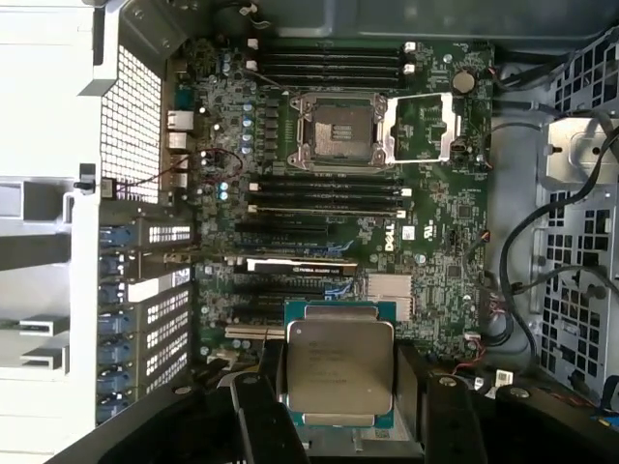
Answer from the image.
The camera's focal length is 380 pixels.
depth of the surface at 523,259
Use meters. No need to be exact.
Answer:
0.39 meters
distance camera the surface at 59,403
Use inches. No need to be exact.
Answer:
16 inches
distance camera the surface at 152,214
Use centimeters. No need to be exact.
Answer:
32 centimeters
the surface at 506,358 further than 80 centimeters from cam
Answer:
No
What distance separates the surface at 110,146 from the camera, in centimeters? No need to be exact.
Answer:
26 centimeters
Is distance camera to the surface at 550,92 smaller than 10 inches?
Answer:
No
